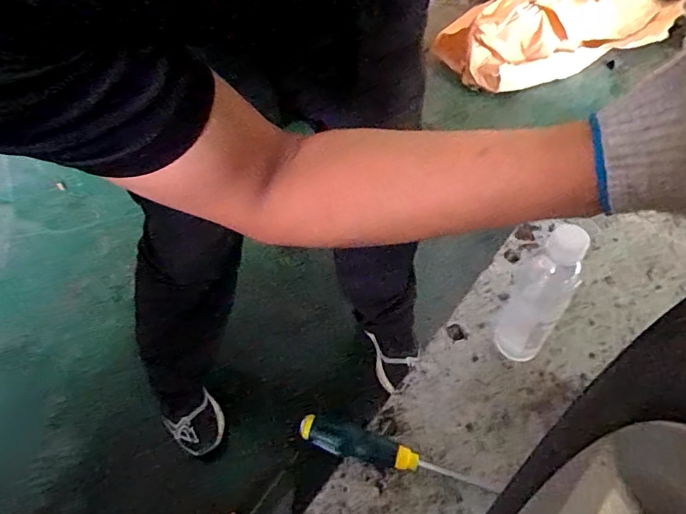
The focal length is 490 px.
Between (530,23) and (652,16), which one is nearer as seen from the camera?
(530,23)

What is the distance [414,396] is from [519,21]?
1621 mm

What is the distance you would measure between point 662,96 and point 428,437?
417 millimetres

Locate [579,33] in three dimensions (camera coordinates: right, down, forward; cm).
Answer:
(82.7, -78.4, 172.0)

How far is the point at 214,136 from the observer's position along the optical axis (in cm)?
32.3

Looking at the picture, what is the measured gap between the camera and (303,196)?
355mm

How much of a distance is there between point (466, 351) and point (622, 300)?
21.9 centimetres

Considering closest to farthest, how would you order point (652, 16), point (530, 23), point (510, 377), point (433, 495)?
1. point (433, 495)
2. point (510, 377)
3. point (530, 23)
4. point (652, 16)

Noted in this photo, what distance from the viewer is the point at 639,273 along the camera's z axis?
2.141ft

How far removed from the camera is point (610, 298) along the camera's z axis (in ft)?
2.081

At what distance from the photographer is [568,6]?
1.738 m

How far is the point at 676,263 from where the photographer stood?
2.176 feet

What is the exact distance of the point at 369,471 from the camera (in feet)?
1.733

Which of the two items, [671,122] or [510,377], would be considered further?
[510,377]

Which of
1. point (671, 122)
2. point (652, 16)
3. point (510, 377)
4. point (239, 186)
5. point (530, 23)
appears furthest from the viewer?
point (652, 16)

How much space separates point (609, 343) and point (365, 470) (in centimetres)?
33.6

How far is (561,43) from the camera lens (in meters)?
1.701

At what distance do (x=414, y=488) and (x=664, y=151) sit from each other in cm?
41.2

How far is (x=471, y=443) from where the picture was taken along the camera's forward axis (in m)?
0.539

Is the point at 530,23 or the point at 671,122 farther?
the point at 530,23

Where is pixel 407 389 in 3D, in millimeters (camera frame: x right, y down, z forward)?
(76, 156, 579)

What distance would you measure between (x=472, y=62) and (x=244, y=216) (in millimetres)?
1514

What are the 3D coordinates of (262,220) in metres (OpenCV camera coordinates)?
(-0.060, -0.027, 0.366)
